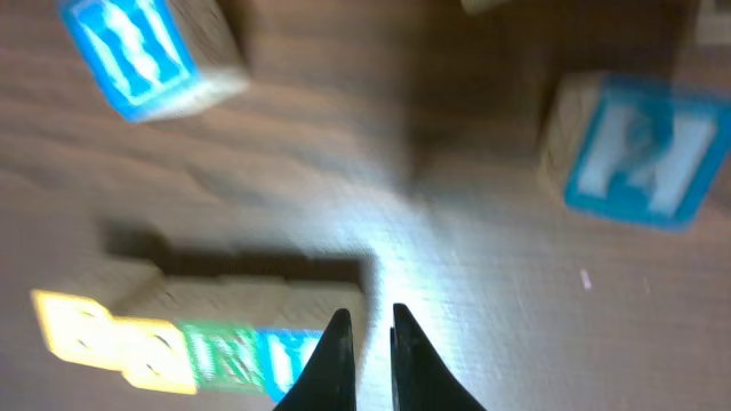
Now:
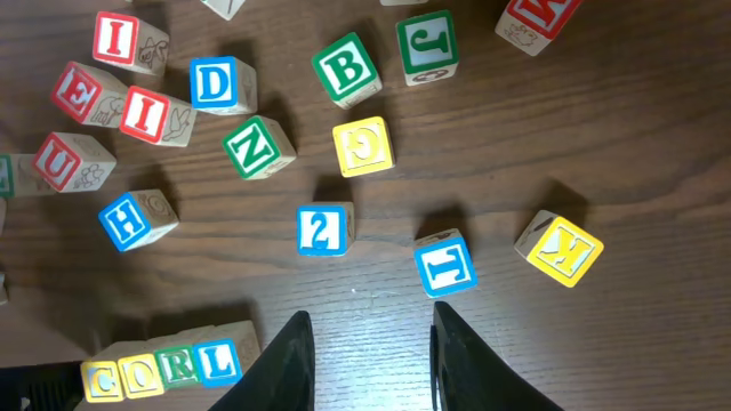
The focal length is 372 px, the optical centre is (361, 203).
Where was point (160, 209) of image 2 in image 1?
[217, 40]
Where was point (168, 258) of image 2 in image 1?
[219, 150]
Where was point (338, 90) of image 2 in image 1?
out of view
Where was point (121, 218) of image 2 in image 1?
[132, 44]
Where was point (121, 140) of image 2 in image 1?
out of view
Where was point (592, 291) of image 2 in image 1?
out of view
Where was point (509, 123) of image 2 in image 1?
out of view
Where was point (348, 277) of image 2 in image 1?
[580, 256]
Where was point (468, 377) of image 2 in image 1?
on the gripper
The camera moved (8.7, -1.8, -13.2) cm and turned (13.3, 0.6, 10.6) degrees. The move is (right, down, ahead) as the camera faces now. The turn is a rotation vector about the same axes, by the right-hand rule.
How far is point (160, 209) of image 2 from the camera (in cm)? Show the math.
Match in image 1: (217, 40)
Lens distortion: small
Without the rotation = (217, 40) rotated by (-13.3, -0.6, -10.6) degrees = (203, 161)
Shift in y = 161 − 209 = -48 px
Pixels from centre = 161 − 203 = -42 px
Depth = (focal length × move down − pixels from centre × move ahead) / shift = (372 × (-1.8) − (-42) × (-13.2)) / (-48) = (-669.6 − 554.4) / (-48) = -1224 / (-48) = 25.5 cm
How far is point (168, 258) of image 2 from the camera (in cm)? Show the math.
Match in image 1: (219, 150)
Lens distortion: small
Without the rotation = (219, 150) rotated by (-13.3, -0.6, -10.6) degrees = (215, 264)
Shift in x = 215 − 168 = 47 px
Pixels from centre = 215 − 361 = -146 px
Depth = (focal length × move right − pixels from centre × move ahead) / shift = (372 × 8.7 − (-146) × (-13.2)) / 47 = (3236.4 − 1927.2) / 47 = 1309.2 / 47 = 27.9 cm
